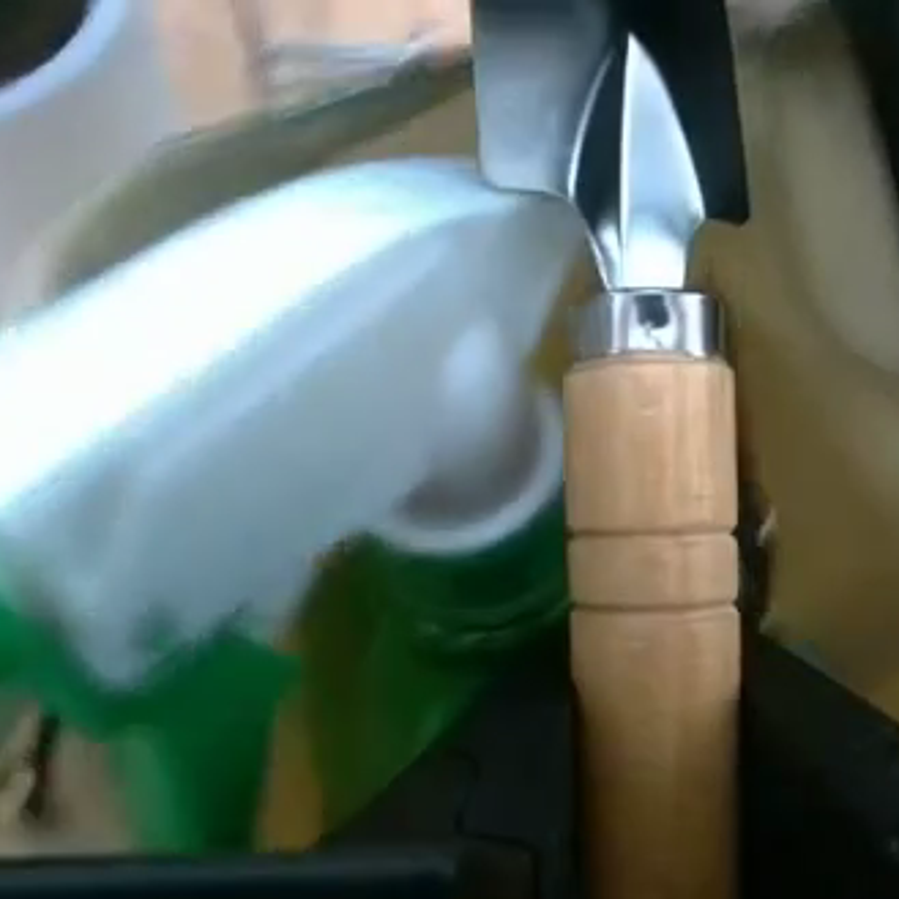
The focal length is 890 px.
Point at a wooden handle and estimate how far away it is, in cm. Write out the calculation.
Location: (646, 400)
Edge pixels: (575, 671), (739, 668)
Size in the image = sqrt((739 - 575)^2 + (671 - 668)^2) = 164 px
Actual size: about 1.6 cm
Distance = focal length * actual size / size in the image = 890 * 1.6 / 164 = 8.7 cm
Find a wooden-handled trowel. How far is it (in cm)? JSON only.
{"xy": [605, 72], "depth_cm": 9.0}
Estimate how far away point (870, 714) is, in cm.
7.9
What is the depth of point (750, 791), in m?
0.082
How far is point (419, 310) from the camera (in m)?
0.091
